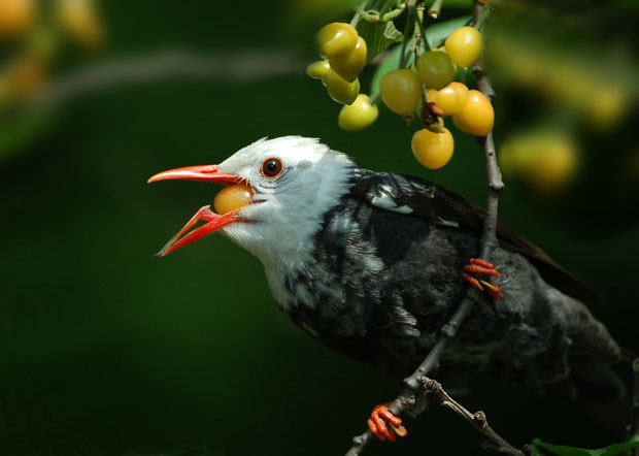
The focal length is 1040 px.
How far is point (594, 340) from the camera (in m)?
0.318
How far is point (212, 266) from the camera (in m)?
0.304
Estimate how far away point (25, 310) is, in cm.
27.6
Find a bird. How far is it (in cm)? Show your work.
Position in the image: (408, 272)
Endpoints: (161, 173), (623, 384)
Span in pixels = sqrt((623 - 161)^2 + (384 - 173)^2) = 508 px
Actual span: about 14.0 cm
Distance from the camera = focal length * actual span / span in pixels = 1040 * 14.0 / 508 = 28.7 cm
